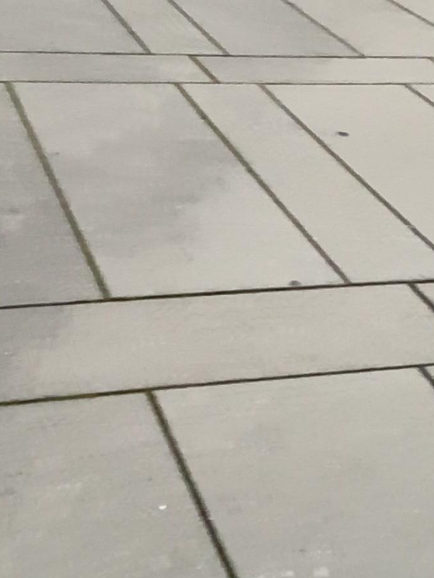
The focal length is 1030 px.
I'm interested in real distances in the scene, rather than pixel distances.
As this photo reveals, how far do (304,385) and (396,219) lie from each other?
1.09 metres

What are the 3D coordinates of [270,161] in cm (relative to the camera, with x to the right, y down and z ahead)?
(20, -47, 379)

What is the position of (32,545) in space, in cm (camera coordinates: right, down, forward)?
(-35, 48, 202)

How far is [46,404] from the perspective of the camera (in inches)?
94.2

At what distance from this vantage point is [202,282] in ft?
9.74

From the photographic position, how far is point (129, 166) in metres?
3.57

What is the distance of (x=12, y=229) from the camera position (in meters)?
3.06

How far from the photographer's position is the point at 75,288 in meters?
2.85

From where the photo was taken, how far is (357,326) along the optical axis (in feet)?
9.50

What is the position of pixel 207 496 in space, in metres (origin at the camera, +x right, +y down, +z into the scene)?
(-0.02, 0.43, 2.21)

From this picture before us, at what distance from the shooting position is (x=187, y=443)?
236 cm

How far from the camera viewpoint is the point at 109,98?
4.11m

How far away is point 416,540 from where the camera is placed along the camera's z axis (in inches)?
86.6
